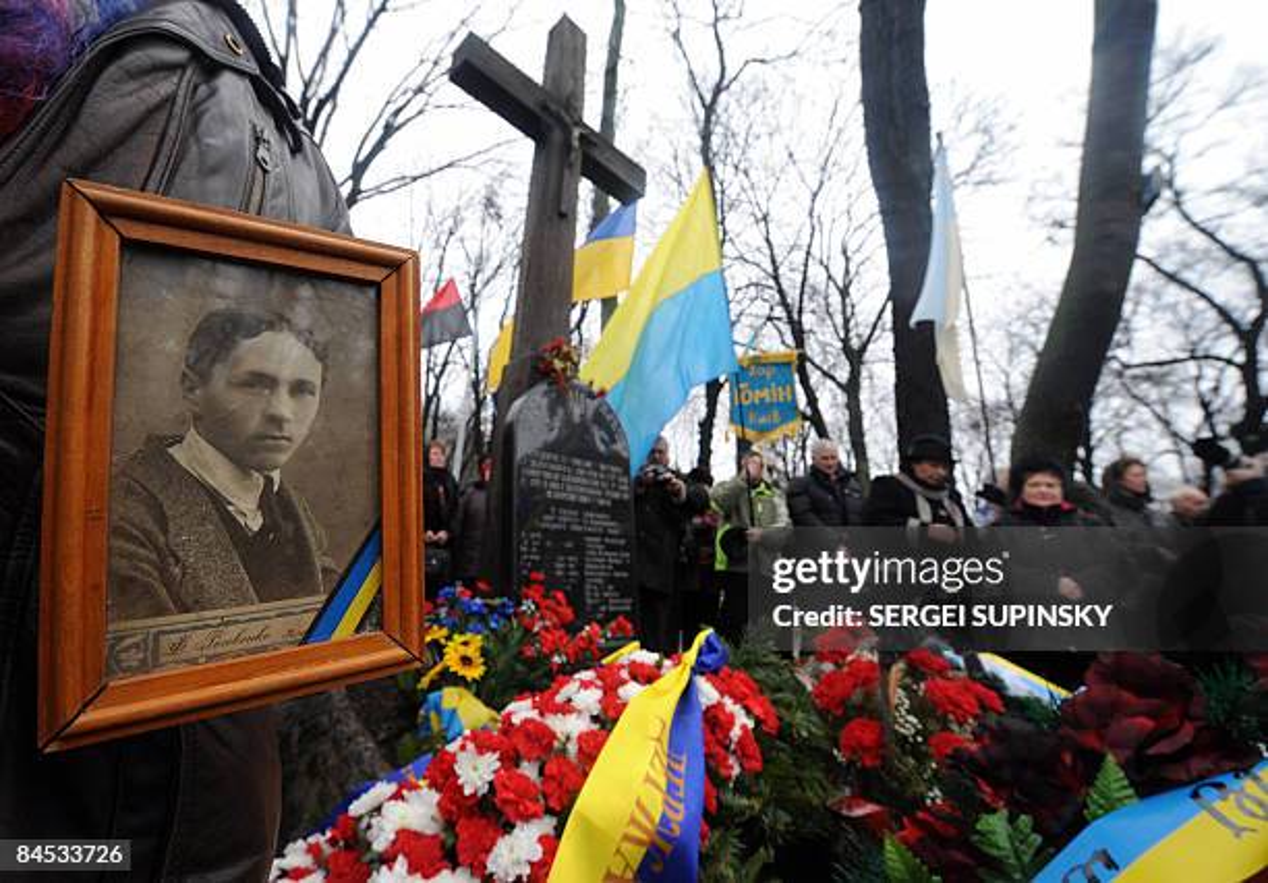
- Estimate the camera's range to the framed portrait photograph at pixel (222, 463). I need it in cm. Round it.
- approximately 63 centimetres
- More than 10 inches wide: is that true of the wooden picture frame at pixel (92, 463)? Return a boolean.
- true
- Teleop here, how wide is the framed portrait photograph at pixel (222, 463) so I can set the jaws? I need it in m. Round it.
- approximately 0.27 metres
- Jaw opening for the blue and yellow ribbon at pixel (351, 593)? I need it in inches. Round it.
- approximately 1 inch
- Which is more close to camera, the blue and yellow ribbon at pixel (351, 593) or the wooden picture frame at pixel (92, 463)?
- the wooden picture frame
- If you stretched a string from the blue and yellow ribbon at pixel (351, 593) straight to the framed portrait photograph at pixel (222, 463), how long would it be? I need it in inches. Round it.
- approximately 6 inches
